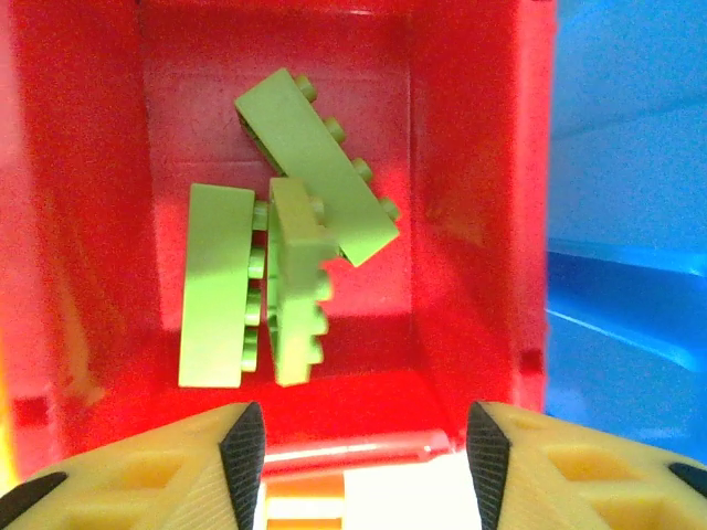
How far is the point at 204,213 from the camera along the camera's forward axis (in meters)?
0.130

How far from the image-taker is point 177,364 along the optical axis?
6.27 inches

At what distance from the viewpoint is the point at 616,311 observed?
11.4cm

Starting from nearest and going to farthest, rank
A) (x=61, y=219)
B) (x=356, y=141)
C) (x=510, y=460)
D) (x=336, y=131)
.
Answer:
(x=510, y=460) → (x=61, y=219) → (x=336, y=131) → (x=356, y=141)

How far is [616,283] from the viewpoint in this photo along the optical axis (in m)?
0.114

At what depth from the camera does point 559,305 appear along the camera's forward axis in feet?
0.450

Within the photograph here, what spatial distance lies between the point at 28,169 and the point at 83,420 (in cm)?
5.7

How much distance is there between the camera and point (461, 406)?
0.138 metres

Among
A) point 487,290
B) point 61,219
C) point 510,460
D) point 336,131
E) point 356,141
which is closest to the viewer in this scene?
point 510,460

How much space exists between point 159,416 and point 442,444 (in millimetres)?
95

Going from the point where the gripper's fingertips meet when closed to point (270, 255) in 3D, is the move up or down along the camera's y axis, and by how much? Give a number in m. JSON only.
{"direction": "up", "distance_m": 0.037}

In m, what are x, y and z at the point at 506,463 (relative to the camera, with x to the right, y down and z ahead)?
(0.025, 0.033, 0.071)

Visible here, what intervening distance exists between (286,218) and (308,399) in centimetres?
8.0

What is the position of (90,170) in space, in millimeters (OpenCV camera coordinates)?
(-67, -24, 106)

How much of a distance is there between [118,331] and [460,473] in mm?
159

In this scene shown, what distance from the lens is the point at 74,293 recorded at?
0.319 ft

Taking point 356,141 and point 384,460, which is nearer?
point 384,460

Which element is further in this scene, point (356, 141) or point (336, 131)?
point (356, 141)

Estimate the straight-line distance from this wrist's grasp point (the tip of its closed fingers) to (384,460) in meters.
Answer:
0.059

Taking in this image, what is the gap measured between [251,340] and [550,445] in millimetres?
101

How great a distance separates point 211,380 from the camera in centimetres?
13.7

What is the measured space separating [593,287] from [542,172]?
42mm

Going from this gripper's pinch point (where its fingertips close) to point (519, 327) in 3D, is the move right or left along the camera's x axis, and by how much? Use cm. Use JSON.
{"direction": "right", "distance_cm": 3.9}

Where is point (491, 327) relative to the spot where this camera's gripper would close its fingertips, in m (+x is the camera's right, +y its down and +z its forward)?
(0.034, -0.018, 0.023)

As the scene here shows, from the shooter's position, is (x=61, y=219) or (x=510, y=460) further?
(x=61, y=219)

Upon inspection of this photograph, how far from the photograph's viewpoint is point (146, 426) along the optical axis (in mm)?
137

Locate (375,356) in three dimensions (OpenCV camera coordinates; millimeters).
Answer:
(7, 38, 179)
